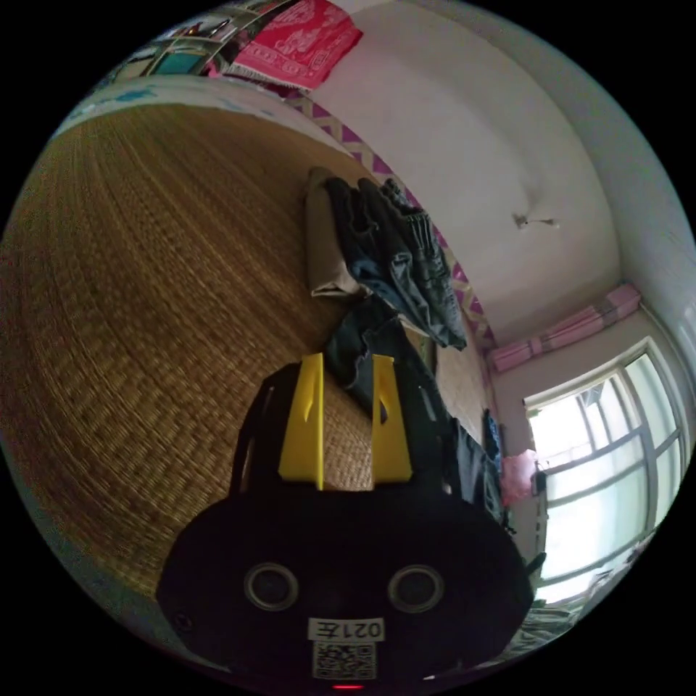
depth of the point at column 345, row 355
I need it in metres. 0.248 metres
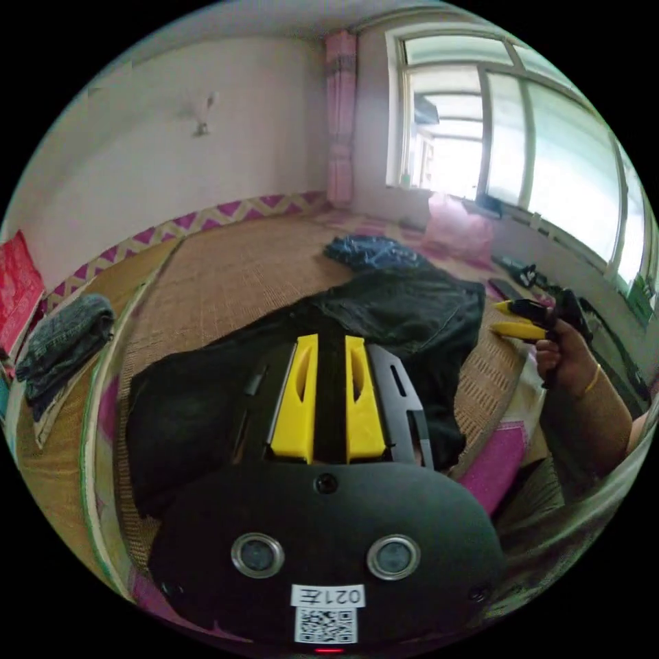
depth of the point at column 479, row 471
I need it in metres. 0.151 metres
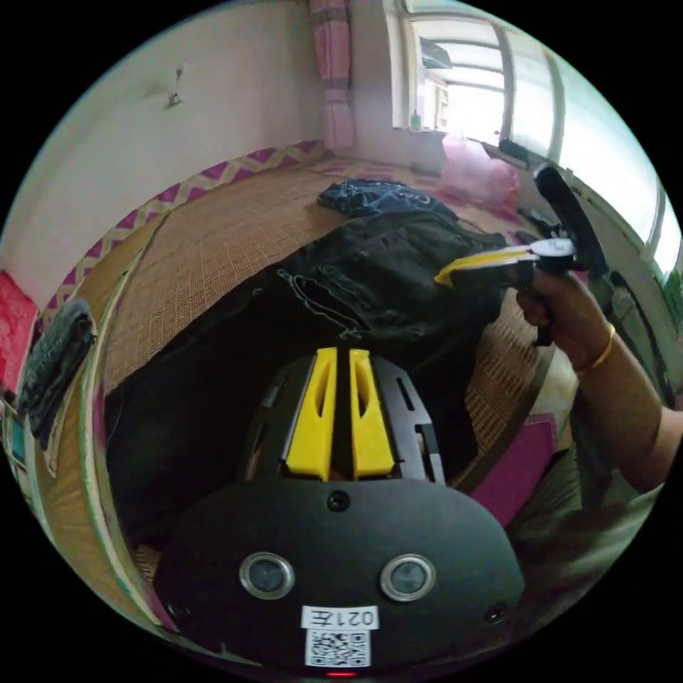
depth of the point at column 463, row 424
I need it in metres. 0.161 metres
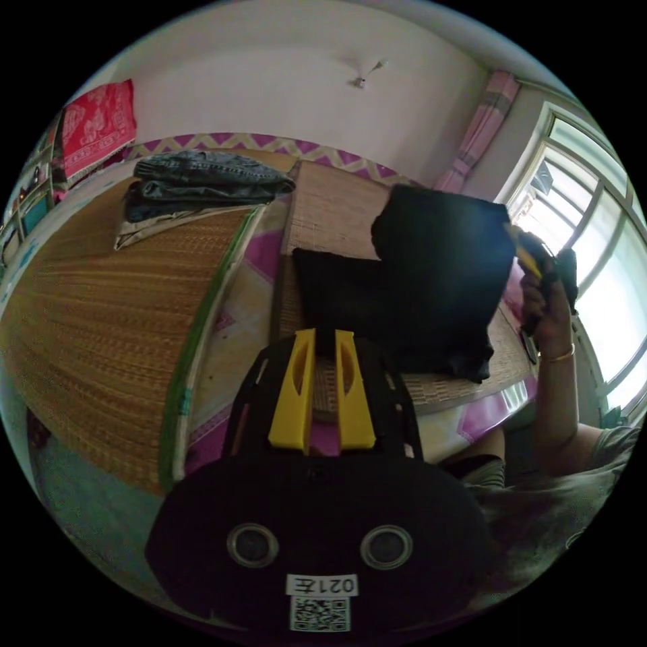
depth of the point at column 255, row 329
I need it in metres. 0.250 metres
